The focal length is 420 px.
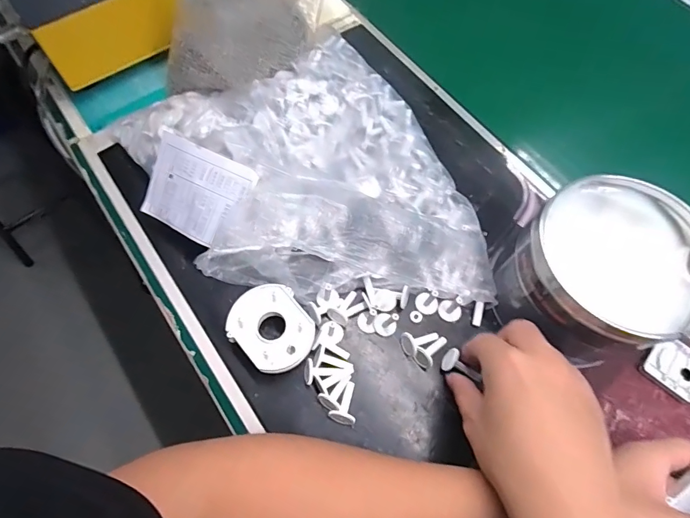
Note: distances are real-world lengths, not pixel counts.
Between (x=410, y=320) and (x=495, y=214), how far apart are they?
0.144 m

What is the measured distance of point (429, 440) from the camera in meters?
0.341

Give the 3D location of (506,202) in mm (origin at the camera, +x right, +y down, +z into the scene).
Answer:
(163, -58, 431)

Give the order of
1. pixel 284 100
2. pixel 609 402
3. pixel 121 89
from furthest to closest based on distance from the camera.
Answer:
pixel 121 89
pixel 284 100
pixel 609 402

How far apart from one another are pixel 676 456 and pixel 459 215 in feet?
0.771

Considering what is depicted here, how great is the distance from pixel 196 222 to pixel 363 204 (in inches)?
6.31

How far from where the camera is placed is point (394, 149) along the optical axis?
42.3 cm

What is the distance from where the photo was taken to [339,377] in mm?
345

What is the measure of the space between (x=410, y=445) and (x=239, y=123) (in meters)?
0.325

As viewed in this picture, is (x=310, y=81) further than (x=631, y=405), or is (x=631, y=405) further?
(x=310, y=81)

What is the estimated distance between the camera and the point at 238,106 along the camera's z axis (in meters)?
0.409

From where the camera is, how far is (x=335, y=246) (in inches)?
15.72

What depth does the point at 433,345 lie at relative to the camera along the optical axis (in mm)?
359

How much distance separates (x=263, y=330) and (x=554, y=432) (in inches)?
8.44

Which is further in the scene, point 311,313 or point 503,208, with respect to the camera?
point 503,208

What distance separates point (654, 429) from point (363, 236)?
28.8cm

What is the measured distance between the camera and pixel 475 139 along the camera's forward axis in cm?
46.6

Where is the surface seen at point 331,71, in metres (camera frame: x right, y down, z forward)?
(-0.015, -0.197, 0.436)

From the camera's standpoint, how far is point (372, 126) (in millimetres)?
427

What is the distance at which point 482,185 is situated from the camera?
0.439m

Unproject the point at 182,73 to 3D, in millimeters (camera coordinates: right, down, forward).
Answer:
(-168, -191, 420)

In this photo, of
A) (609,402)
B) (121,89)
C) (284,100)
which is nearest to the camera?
(609,402)
